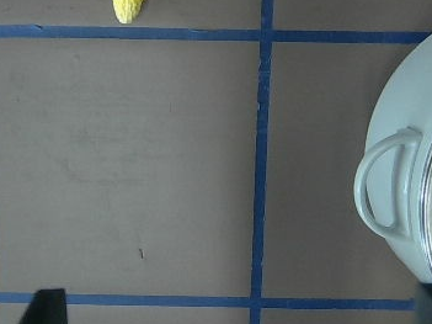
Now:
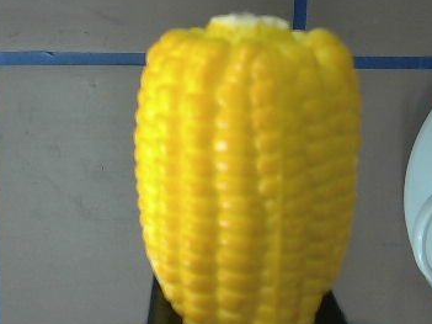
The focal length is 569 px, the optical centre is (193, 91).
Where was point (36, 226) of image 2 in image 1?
[26, 186]
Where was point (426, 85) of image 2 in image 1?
[389, 58]
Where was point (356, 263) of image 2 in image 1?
[325, 229]
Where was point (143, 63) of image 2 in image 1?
[122, 36]
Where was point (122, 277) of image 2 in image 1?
[104, 237]
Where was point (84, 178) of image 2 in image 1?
[69, 142]
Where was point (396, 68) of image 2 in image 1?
[360, 42]
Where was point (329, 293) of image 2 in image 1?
on the gripper
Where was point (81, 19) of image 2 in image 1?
out of view
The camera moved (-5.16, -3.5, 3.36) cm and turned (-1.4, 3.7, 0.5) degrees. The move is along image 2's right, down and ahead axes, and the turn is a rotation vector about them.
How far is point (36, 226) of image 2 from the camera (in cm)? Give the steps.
Match in image 1: (26, 186)
Lens distortion: small
With the camera's turn undone = (26, 186) rotated by (1.4, -3.7, -0.5) degrees = (-13, 175)
Disparity in y = 175 - 226 = -51 px
Pixels from centre = 175 - 91 = 84 px
Depth = (focal length · move down - pixels from centre · move ahead) / disparity = (569 · (-3.5) - 84 · 3.36) / (-51) = (-1991.5 - 282.24) / (-51) = -2273.74 / (-51) = 44.6 cm
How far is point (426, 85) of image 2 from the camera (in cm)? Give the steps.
Match in image 1: (389, 58)
Lens distortion: small
With the camera's turn undone = (389, 58) rotated by (1.4, -3.7, -0.5) degrees = (349, 43)
Disparity in x = 349 - 426 = -77 px
Pixels from centre = 349 - 193 = 156 px
Depth = (focal length · move right - pixels from centre · move ahead) / disparity = (569 · (-5.16) - 156 · 3.36) / (-77) = (-2936.04 - 524.16) / (-77) = -3460.2 / (-77) = 44.9 cm
